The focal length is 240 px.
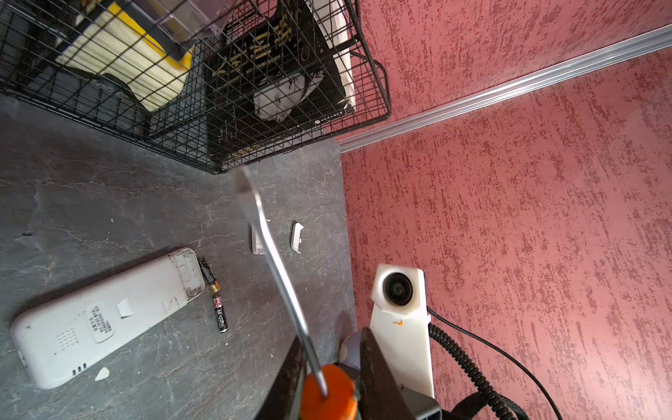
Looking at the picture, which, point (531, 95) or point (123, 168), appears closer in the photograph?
point (123, 168)

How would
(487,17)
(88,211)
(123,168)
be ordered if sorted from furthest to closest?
1. (487,17)
2. (123,168)
3. (88,211)

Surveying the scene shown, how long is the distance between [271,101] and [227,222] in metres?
0.17

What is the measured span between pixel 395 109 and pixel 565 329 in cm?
68.6

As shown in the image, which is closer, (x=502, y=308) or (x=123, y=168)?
(x=123, y=168)

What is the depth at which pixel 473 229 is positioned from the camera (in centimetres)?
67.4

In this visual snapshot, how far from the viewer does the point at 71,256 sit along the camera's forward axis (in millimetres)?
191

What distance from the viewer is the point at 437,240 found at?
709 mm

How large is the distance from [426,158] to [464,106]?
0.18 metres

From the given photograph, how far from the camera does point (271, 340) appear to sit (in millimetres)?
376

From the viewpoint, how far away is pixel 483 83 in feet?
2.20

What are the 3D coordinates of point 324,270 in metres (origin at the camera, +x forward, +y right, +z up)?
(0.578, -0.021, -0.141)

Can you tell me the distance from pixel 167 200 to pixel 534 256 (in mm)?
793

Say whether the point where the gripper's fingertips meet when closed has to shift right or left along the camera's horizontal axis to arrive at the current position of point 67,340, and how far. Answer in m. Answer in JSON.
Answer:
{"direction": "left", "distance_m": 0.192}

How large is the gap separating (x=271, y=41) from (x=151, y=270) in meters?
0.28

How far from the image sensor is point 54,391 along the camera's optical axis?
0.561 feet

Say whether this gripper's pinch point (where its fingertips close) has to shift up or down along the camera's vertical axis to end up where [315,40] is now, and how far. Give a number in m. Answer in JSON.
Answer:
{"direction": "up", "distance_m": 0.211}

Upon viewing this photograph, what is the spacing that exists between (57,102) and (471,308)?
82.8cm

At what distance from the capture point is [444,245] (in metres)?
0.70

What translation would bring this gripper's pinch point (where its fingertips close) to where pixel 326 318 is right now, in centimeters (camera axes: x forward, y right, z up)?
(44.8, -1.6, -18.5)

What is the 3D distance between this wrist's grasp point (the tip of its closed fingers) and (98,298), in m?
0.21

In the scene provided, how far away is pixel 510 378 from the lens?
586 mm

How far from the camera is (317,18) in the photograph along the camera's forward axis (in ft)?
0.76

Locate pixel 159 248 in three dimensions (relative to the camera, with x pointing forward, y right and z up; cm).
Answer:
(25.1, -18.5, -4.0)

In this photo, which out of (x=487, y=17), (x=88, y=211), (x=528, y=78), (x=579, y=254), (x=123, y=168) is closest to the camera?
(x=88, y=211)

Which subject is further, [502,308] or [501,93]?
[501,93]

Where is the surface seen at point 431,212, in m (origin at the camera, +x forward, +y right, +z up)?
(0.730, 0.303, -0.012)
